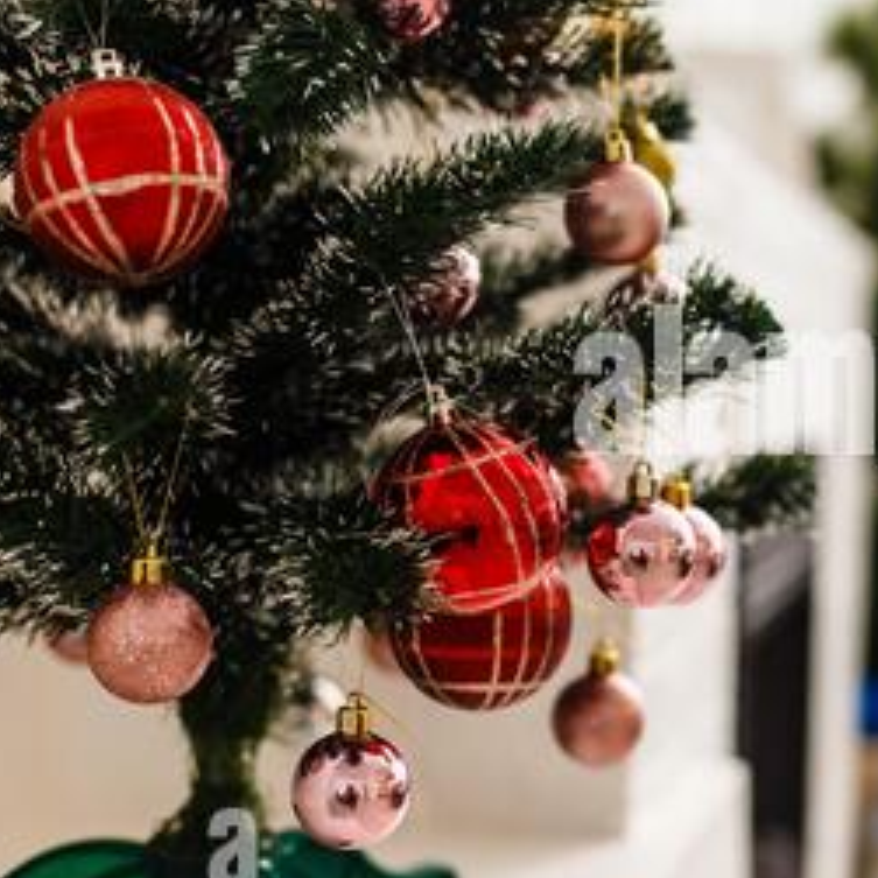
Can you tell how far the shiny pink ornament @ 351,785 is from the camera in centimeters?
77.6 centimeters
Can you tell how far the ornament hanging hook @ 617,89 is from the camera in centimeters?
87.5 centimeters
Can you tell how far the point at 8,494 is from the camera in centimeters?
74.5 centimeters
Can you tell how far the red christmas ball ornament @ 120,180 is from the camera in centimeters?
73.6 centimeters
Can you tell how far the pink glitter bauble @ 148,645 is from the camera in centimeters?
74.1 centimeters
Can you tell how far the point at 498,617 is from the camera in centimeters?
79.7 centimeters
